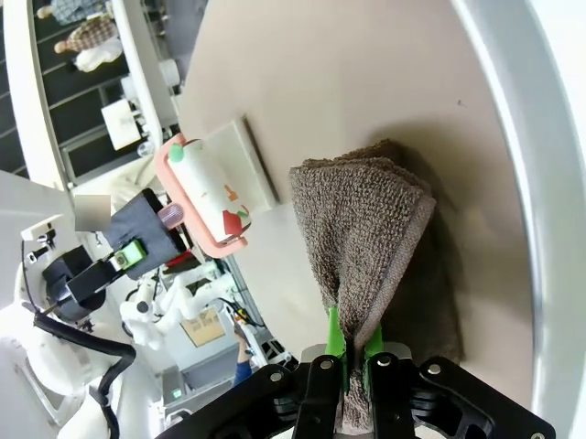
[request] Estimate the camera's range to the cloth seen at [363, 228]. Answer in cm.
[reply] 11.5
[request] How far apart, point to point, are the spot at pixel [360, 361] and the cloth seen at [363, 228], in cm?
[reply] 4.9
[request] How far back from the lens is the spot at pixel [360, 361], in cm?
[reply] 11.4
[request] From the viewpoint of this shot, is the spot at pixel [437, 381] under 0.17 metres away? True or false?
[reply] True.
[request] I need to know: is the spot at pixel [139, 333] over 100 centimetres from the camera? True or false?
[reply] True.
